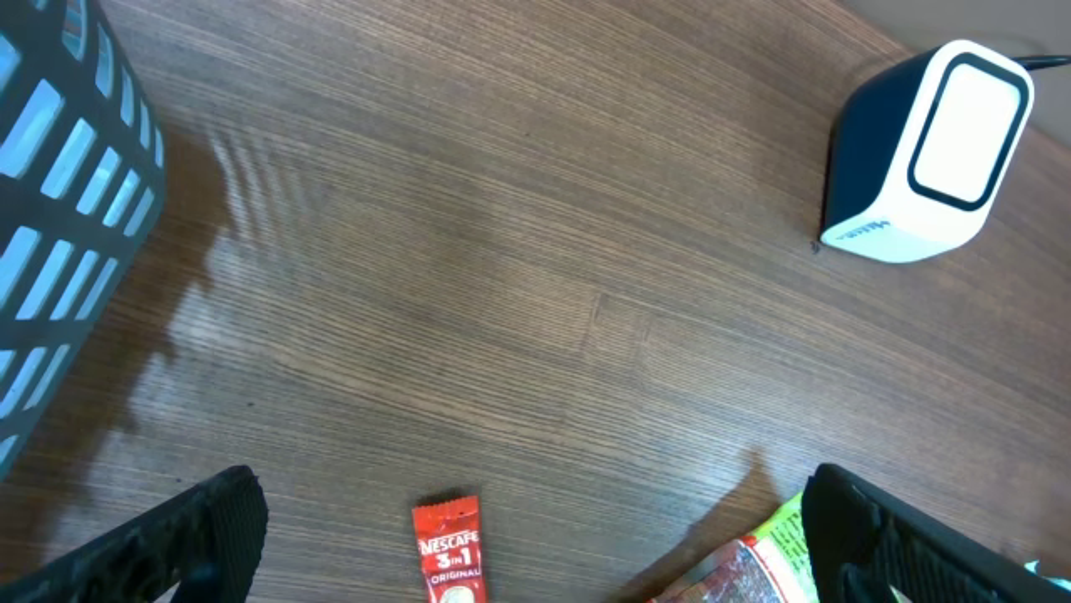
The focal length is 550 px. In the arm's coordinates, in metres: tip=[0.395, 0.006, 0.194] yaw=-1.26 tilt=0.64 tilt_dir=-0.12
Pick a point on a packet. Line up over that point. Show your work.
Packet: pixel (444, 521)
Spot straight below the gripper: (419, 408)
Error right in the picture ≈ 0.015 m
Error up in the picture ≈ -0.059 m
Picture right, in the arm's axes = (cos(yaw), sin(yaw)) = (cos(-1.26), sin(-1.26)) = (0.306, -0.952)
Picture up, in the arm's axes = (-sin(yaw), cos(yaw)) = (0.952, 0.306)
Move = error right × picture right + error up × picture up = 0.015 × (0.306, -0.952) + (-0.059) × (0.952, 0.306) = (-0.052, -0.032) m
New position = tip + move = (0.395, 0.006) + (-0.052, -0.032) = (0.343, -0.026) m
Length of the move = √((-0.052)² + (-0.032)²) = 0.061 m
Lined up to begin with (within 0.02 m)? 0.061 ≥ 0.02, so no
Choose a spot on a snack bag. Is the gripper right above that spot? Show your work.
Snack bag: pixel (757, 570)
Spot straight below the gripper: (419, 408)
Error right in the picture ≈ 0.213 m
Error up in the picture ≈ -0.104 m
Picture right, in the arm's axes = (cos(yaw), sin(yaw)) = (cos(-1.26), sin(-1.26)) = (0.306, -0.952)
Picture up, in the arm's axes = (-sin(yaw), cos(yaw)) = (0.952, 0.306)
Move = error right × picture right + error up × picture up = 0.213 × (0.306, -0.952) + (-0.104) × (0.952, 0.306) = (-0.034, -0.235) m
New position = tip + move = (0.395, 0.006) + (-0.034, -0.235) = (0.361, -0.229) m
Length of the move = √((-0.034)² + (-0.235)²) = 0.237 m
Lined up (within 0.02 m)? 0.237 ≥ 0.02, so no
